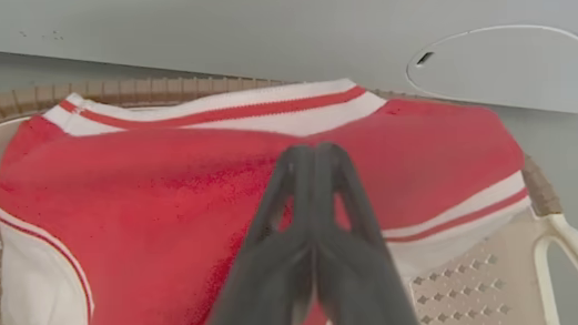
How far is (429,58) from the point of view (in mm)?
345

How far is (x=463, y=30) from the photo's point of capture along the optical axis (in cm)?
31.1

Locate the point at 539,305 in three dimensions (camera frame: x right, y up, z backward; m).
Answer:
(0.122, -0.070, -0.262)

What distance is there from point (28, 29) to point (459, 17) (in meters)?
0.259

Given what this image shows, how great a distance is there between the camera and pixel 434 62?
351 mm

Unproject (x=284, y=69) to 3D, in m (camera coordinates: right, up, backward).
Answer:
(-0.003, 0.064, -0.371)

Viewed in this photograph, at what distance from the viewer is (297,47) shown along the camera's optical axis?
342 millimetres

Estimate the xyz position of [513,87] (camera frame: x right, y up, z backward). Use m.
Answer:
(0.162, 0.054, -0.382)

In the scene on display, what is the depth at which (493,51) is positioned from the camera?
0.332 metres

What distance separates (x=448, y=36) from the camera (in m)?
0.320

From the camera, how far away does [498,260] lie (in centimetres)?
28.8

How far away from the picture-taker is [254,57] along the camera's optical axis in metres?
0.357

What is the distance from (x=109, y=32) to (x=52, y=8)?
0.035 m

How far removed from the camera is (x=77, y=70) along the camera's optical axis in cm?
38.9
